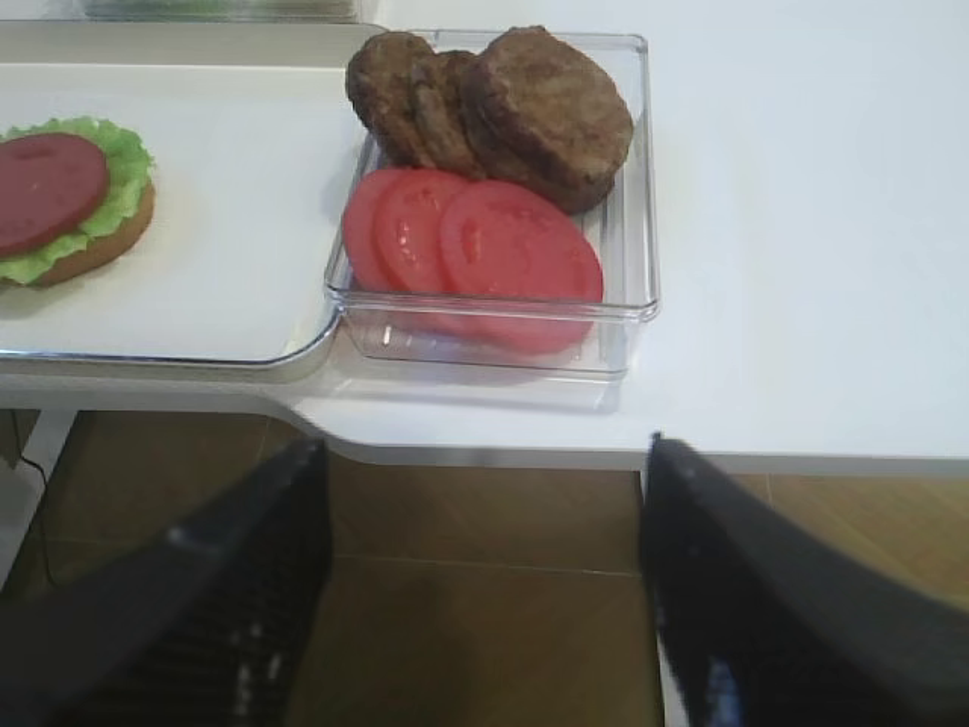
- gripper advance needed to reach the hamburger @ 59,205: 24.0 centimetres.
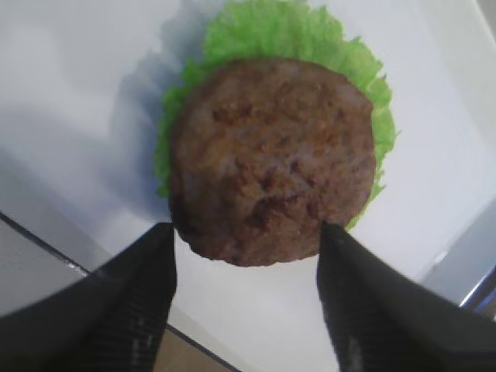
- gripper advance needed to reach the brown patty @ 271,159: 3.3 centimetres.
